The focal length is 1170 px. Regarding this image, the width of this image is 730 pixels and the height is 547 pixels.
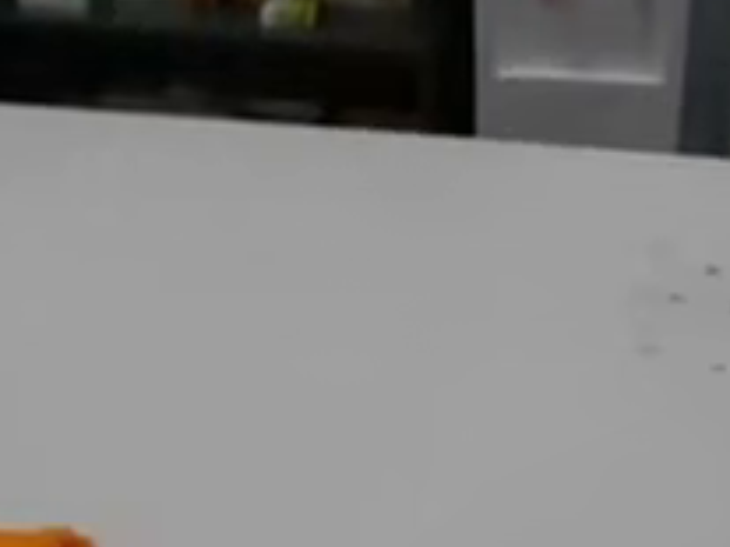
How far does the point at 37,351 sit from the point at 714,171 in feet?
1.17

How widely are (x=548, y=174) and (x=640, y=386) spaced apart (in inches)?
7.70

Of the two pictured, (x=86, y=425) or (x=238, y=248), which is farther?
(x=238, y=248)

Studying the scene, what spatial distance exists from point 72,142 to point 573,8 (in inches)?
41.61

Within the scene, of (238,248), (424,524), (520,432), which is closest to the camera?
(424,524)

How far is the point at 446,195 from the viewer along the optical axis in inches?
24.13

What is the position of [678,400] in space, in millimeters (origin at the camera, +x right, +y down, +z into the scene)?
(124, 50, 449)

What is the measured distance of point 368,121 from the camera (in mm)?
2046

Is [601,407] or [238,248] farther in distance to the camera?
[238,248]

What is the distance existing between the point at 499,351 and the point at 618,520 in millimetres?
112

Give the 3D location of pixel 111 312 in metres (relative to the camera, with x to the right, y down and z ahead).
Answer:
(-0.110, 0.018, 0.533)

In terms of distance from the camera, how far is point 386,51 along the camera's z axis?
5.856 ft

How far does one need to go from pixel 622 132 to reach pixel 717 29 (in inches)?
13.82

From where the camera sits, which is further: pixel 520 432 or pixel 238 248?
pixel 238 248

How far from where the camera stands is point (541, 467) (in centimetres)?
42.1

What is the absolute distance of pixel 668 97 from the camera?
161.1 cm

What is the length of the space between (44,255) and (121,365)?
0.362 feet

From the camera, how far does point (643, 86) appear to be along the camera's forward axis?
161.4cm

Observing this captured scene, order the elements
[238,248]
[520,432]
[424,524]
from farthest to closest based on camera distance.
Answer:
[238,248] → [520,432] → [424,524]

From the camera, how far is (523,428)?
0.44m

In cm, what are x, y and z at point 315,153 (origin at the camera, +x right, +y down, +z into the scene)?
(-2.5, -6.5, 66.5)

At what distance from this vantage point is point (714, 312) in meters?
0.50

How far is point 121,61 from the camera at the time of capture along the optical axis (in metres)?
2.10
